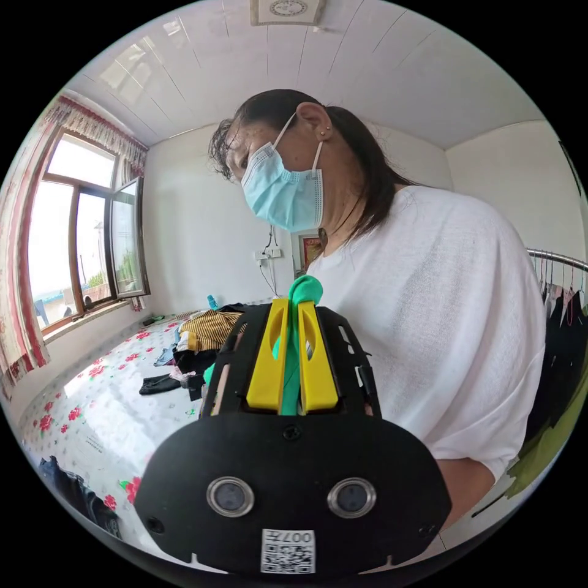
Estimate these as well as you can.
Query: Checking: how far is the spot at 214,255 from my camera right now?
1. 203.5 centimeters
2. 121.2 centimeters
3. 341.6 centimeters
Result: 1
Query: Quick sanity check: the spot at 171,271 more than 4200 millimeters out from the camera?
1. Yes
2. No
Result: 2
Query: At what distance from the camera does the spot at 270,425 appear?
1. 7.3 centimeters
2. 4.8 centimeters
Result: 2
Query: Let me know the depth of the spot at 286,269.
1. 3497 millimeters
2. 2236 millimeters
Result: 2
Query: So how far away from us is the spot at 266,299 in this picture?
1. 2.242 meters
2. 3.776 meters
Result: 1
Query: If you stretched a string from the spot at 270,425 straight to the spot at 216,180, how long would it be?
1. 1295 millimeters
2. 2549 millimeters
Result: 2
